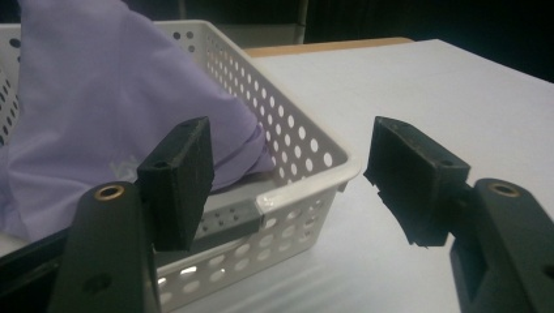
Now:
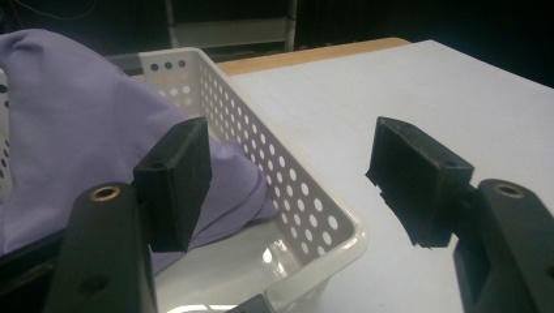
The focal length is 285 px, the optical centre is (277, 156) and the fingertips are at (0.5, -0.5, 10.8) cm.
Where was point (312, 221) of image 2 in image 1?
[308, 165]
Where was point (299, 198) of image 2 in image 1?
[297, 145]
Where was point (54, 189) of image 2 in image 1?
[57, 115]
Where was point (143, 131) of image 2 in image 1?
[148, 67]
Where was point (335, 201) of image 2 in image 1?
[330, 136]
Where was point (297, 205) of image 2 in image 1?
[294, 153]
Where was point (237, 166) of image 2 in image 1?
[236, 109]
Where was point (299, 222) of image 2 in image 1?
[296, 171]
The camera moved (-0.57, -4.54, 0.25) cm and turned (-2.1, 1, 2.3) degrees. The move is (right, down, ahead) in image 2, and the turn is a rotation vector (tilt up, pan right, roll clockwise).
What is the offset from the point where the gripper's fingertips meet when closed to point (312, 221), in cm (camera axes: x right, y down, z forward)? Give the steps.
In image 1: (308, 165)
Lens distortion: small
Corrected for the turn = (308, 165) rotated by (2.1, -1, -2.3) degrees = (303, 153)
Shift in y = 153 - 221 = -68 px
Pixels from centre = 153 - 156 = -3 px
Depth = (focal length * move down - pixels from centre * move ahead) / shift = (285 * (-4.54) - (-3) * 0.25) / (-68) = (-1293.9 - (-0.75)) / (-68) = -1293.15 / (-68) = 19.0 cm
Right of the camera = (x - centre x) * depth / focal length = (312 - 277) * 19.0 / 285 = 2.3 cm
Down from the camera = (y - centre y) * depth / focal length = (221 - 156) * 19.0 / 285 = 4.3 cm
Offset = (right, down, depth) - fingertips = (2.3, 4.3, 19.0) - (0.5, -0.5, 10.8) = (1.8, 4.8, 8.2) cm
Between the fingers? no
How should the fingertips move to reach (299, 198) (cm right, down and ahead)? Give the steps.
In image 1: (297, 145)
Lens distortion: small
Corrected for the turn = (297, 145) rotated by (2.1, -1, -2.3) degrees = (291, 134)
Shift in y = 134 - 198 = -64 px
Pixels from centre = 134 - 156 = -22 px
Depth = (focal length * move down - pixels from centre * move ahead) / shift = (285 * (-4.54) - (-22) * 0.25) / (-64) = (-1293.9 - (-5.5)) / (-64) = -1288.4 / (-64) = 20.1 cm
Right of the camera = (x - centre x) * depth / focal length = (299 - 277) * 20.1 / 285 = 1.6 cm
Down from the camera = (y - centre y) * depth / focal length = (198 - 156) * 20.1 / 285 = 3.0 cm
Offset = (right, down, depth) - fingertips = (1.6, 3.0, 20.1) - (0.5, -0.5, 10.8) = (1.1, 3.5, 9.3) cm
Between the fingers? no
